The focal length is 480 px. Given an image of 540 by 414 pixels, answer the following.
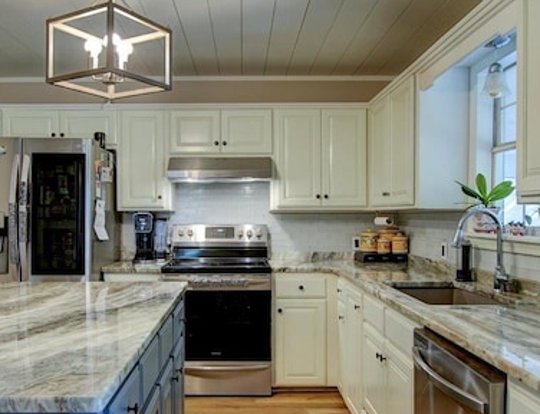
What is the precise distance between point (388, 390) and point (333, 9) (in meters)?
2.09

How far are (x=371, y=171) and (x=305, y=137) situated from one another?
58cm

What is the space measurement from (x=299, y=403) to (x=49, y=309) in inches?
82.1

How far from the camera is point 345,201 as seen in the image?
3855 mm

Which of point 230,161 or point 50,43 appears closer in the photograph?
point 50,43

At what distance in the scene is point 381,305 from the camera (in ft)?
7.81

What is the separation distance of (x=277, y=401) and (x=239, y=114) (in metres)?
2.18

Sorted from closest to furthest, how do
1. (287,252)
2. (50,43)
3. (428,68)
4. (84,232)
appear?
(50,43)
(428,68)
(84,232)
(287,252)

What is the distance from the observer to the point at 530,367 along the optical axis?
3.85ft

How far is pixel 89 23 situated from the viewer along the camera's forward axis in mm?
3006

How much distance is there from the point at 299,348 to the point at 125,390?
8.12 ft

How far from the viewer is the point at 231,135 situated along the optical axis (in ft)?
12.5

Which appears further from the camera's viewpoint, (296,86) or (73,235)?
(296,86)

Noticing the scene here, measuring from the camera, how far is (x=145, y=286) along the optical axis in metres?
2.33

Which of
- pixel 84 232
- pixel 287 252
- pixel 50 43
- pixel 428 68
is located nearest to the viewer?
pixel 50 43

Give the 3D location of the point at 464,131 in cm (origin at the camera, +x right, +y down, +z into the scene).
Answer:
(113, -43, 291)

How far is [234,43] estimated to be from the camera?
3358 mm

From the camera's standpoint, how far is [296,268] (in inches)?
138

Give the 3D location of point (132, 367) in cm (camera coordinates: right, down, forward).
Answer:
(-36, 42, 121)

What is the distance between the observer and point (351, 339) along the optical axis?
9.98 feet

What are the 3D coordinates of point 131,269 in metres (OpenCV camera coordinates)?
(-1.03, 0.47, 3.48)

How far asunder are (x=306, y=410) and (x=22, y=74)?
348 centimetres

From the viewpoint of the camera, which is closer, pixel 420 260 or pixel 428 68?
pixel 428 68
